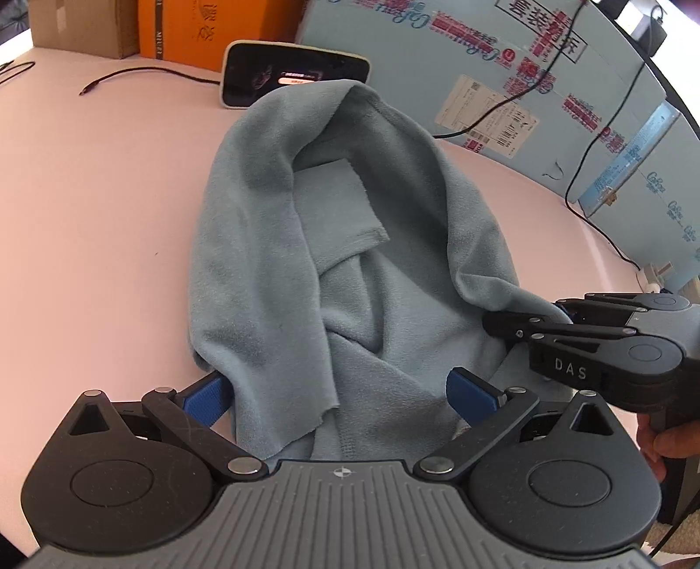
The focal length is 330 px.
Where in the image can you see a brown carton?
[74,26]

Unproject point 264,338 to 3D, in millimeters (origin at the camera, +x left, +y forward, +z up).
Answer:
(36, 151, -22)

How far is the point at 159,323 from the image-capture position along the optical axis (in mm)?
160

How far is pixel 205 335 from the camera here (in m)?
0.137

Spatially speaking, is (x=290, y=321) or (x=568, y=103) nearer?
(x=290, y=321)

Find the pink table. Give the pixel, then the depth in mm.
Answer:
(88, 218), 173 mm

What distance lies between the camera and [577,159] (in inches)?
14.16

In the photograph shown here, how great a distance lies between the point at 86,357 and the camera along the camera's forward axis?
13.5 centimetres

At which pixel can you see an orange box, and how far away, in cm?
[197,31], 27.0 cm

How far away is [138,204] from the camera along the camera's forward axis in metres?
0.193

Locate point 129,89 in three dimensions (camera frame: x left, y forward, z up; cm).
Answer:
(23.9, 26.1, 23.0)

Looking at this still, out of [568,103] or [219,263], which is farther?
[568,103]

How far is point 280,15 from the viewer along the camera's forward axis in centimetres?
25.8

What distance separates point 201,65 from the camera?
0.312 meters

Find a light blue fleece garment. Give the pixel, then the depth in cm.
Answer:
(350, 244), 17.5 cm

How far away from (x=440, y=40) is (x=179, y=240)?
31.9 cm

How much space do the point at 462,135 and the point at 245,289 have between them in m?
0.350

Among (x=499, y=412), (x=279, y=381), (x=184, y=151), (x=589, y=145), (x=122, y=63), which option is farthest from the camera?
(x=589, y=145)

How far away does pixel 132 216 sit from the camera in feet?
0.612

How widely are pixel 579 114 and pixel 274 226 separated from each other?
0.427m

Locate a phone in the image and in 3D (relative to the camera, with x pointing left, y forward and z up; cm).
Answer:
(293,74), at (4.6, 27.0, 21.5)

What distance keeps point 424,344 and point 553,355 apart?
2.69 inches
